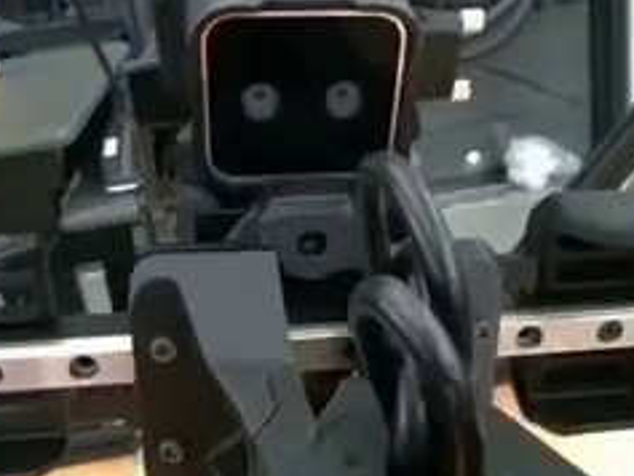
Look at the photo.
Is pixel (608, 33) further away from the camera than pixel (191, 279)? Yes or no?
Yes.
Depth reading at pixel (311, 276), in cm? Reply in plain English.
About 20.0 centimetres from the camera.
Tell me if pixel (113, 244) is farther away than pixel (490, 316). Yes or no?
Yes.
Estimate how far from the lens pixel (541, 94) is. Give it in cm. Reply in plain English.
Around 358.9 centimetres.
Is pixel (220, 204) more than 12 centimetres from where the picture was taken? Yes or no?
Yes.
